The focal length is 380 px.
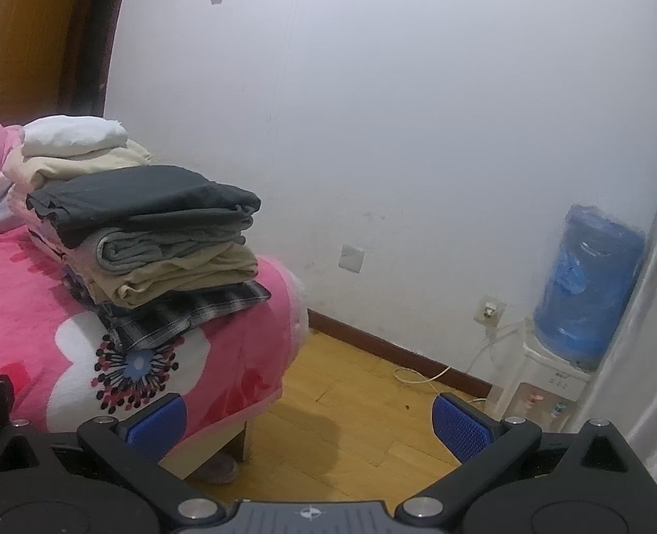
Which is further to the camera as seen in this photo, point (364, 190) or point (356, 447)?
point (364, 190)

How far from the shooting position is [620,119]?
0.812 m

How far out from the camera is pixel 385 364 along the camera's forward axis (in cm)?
130.1

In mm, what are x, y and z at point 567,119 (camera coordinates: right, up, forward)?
(681, 435, 894)

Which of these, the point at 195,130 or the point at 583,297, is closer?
the point at 583,297

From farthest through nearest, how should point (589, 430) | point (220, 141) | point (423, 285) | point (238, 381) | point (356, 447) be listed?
point (220, 141)
point (423, 285)
point (356, 447)
point (238, 381)
point (589, 430)

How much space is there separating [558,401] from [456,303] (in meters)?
0.451

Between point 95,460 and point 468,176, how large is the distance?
45.36 inches

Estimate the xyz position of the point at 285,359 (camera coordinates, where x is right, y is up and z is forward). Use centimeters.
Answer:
(-7.2, -15.5, 63.3)

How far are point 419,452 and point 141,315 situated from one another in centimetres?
83.2

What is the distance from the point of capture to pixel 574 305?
0.803 m

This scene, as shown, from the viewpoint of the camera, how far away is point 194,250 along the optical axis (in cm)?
43.9

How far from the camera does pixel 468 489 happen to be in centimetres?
5.8

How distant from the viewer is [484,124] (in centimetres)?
101.2

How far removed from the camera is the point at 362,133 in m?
1.184

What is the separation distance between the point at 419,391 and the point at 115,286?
3.459ft

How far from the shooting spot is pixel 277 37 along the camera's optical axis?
121.2cm

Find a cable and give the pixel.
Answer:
(423,377)

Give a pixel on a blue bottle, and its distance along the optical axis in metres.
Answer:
(583, 286), 0.779 metres
